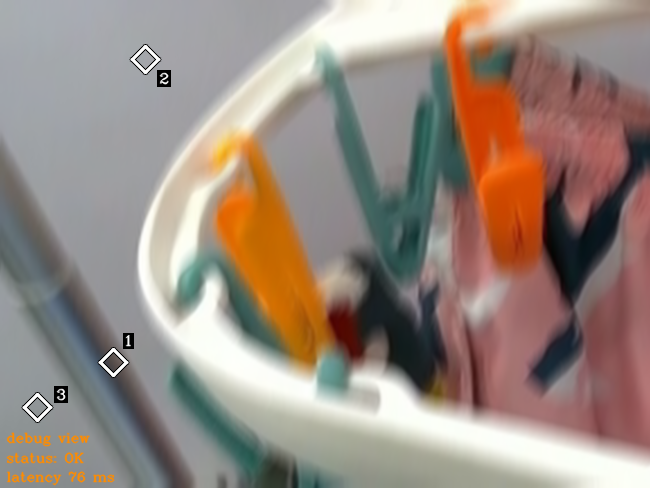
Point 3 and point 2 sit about 0.293 m from each other.
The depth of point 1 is 0.324 m.
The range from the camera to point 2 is 0.548 m.
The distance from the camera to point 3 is 0.682 m.
